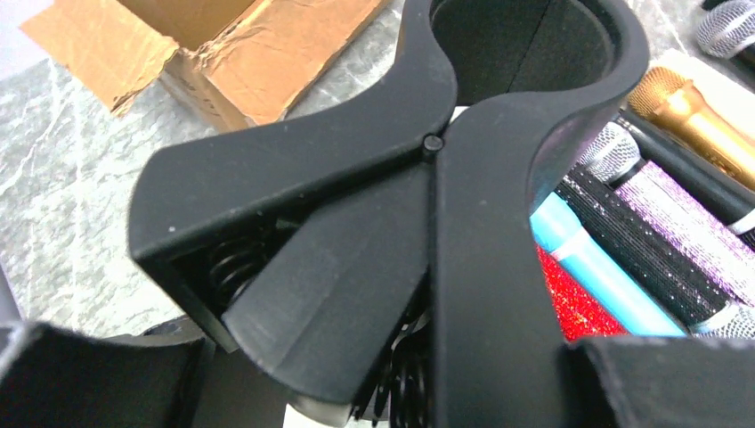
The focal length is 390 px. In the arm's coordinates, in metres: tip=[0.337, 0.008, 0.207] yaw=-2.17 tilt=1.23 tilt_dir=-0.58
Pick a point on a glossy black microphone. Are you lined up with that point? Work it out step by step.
Glossy black microphone: at (722, 195)
Going straight down, the gripper lands at: (360, 261)
Error right in the picture ≈ 0.296 m
Error up in the picture ≈ 0.098 m
Picture right, in the arm's axes = (cos(yaw), sin(yaw)) = (cos(-2.17), sin(-2.17)) = (-0.564, -0.826)
Picture up, in the arm's axes = (-sin(yaw), cos(yaw)) = (0.826, -0.564)
Move = error right * picture right + error up * picture up = 0.296 * (-0.564, -0.826) + 0.098 * (0.826, -0.564) = (-0.086, -0.300) m
Goal = tip + move = (0.337, 0.008) + (-0.086, -0.300) = (0.251, -0.292) m
Length of the move = sqrt((-0.086)^2 + (-0.300)^2) = 0.312 m
Lined up (within 0.02 m)? 0.312 >= 0.02, so no
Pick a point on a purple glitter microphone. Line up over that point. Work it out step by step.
Purple glitter microphone: at (648, 189)
Going straight down, the gripper lands at: (360, 261)
Error right in the picture ≈ 0.230 m
Error up in the picture ≈ 0.100 m
Picture right, in the arm's axes = (cos(yaw), sin(yaw)) = (cos(-2.17), sin(-2.17)) = (-0.564, -0.826)
Picture up, in the arm's axes = (-sin(yaw), cos(yaw)) = (0.826, -0.564)
Move = error right * picture right + error up * picture up = 0.230 * (-0.564, -0.826) + 0.100 * (0.826, -0.564) = (-0.047, -0.246) m
Goal = tip + move = (0.337, 0.008) + (-0.047, -0.246) = (0.290, -0.238) m
Length of the move = sqrt((-0.047)^2 + (-0.246)^2) = 0.250 m
Lined up to begin with (within 0.02 m)? 0.250 >= 0.02, so no
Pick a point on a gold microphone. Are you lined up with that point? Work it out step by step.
Gold microphone: at (667, 100)
Going straight down, the gripper lands at: (360, 261)
Error right in the picture ≈ 0.263 m
Error up in the picture ≈ 0.187 m
Picture right, in the arm's axes = (cos(yaw), sin(yaw)) = (cos(-2.17), sin(-2.17)) = (-0.564, -0.826)
Picture up, in the arm's axes = (-sin(yaw), cos(yaw)) = (0.826, -0.564)
Move = error right * picture right + error up * picture up = 0.263 * (-0.564, -0.826) + 0.187 * (0.826, -0.564) = (0.006, -0.323) m
Goal = tip + move = (0.337, 0.008) + (0.006, -0.323) = (0.343, -0.315) m
Length of the move = sqrt(0.006^2 + (-0.323)^2) = 0.323 m
Lined up (within 0.02 m)? 0.323 >= 0.02, so no
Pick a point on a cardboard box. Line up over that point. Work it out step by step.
Cardboard box: at (237, 53)
Going straight down, the gripper lands at: (360, 261)
Error right in the picture ≈ -0.095 m
Error up in the picture ≈ 0.160 m
Picture right, in the arm's axes = (cos(yaw), sin(yaw)) = (cos(-2.17), sin(-2.17)) = (-0.564, -0.826)
Picture up, in the arm's axes = (-sin(yaw), cos(yaw)) = (0.826, -0.564)
Move = error right * picture right + error up * picture up = -0.095 * (-0.564, -0.826) + 0.160 * (0.826, -0.564) = (0.186, -0.012) m
Goal = tip + move = (0.337, 0.008) + (0.186, -0.012) = (0.523, -0.004) m
Length of the move = sqrt(0.186^2 + (-0.012)^2) = 0.186 m
Lined up to begin with (within 0.02 m)? 0.186 >= 0.02, so no
